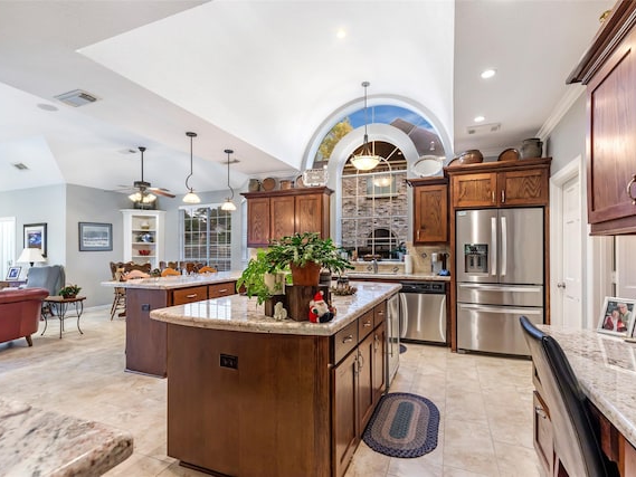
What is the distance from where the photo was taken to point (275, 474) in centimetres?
172

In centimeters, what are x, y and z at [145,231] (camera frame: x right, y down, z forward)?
(-456, -18, 860)

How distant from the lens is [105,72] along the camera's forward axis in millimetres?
2669

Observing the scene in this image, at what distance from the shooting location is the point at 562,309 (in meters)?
3.69

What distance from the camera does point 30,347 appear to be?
14.8ft

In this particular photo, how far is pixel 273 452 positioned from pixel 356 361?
2.27 feet

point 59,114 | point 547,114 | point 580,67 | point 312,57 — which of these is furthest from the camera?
point 59,114

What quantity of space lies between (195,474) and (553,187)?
14.5ft

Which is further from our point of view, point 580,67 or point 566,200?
point 566,200

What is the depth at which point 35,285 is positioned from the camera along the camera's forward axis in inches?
262

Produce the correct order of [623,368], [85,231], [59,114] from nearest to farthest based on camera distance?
[623,368] → [59,114] → [85,231]

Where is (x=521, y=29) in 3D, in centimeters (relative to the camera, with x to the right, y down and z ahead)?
(133, -137, 221)

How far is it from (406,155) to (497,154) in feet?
4.43

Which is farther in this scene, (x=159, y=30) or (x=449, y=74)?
(x=449, y=74)

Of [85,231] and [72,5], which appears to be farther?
[85,231]

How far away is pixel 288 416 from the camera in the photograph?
1702 mm

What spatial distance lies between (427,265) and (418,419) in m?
2.91

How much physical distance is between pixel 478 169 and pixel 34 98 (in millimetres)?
6039

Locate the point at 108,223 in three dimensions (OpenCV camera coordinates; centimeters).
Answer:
(-514, -36, 797)

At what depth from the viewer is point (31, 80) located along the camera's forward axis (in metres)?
2.76

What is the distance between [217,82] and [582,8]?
323 cm

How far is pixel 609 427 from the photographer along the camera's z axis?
42.7 inches

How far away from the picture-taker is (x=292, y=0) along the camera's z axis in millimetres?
3306
